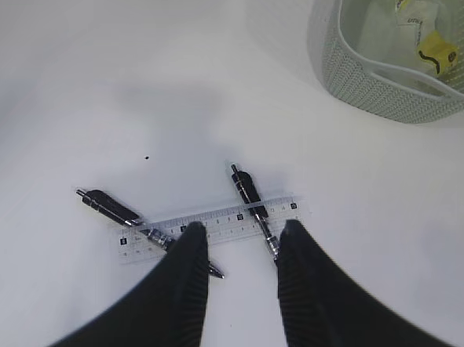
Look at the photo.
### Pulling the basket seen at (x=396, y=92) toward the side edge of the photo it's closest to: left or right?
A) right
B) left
A) right

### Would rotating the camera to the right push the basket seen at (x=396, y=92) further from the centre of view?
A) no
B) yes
A) no

